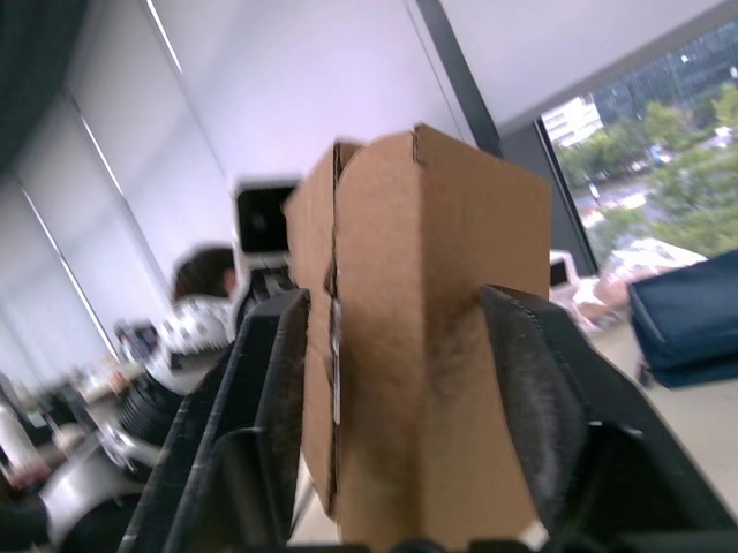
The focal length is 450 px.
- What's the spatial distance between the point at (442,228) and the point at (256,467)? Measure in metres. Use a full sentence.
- From the point at (442,228) to the point at (256,467) it is 0.057 metres.
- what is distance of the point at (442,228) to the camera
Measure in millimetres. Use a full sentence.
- From where the picture was taken, the point at (442,228) is about 93 millimetres away.
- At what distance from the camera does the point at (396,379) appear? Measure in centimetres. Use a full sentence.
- In camera coordinates, the point at (396,379) has a depth of 9.2 centimetres.
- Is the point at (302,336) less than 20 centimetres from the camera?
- Yes
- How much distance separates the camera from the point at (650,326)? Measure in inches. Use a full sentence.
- The point at (650,326) sits 15.3 inches from the camera.
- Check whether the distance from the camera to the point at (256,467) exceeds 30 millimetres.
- Yes
